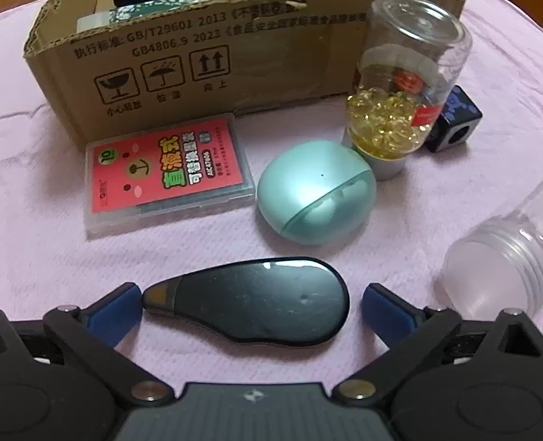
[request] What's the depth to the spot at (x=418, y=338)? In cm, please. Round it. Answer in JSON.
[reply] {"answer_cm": 8}
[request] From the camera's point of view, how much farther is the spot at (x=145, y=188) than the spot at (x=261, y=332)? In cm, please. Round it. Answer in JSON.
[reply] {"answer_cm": 3}
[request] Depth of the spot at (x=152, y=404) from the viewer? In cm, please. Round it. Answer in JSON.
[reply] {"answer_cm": 6}
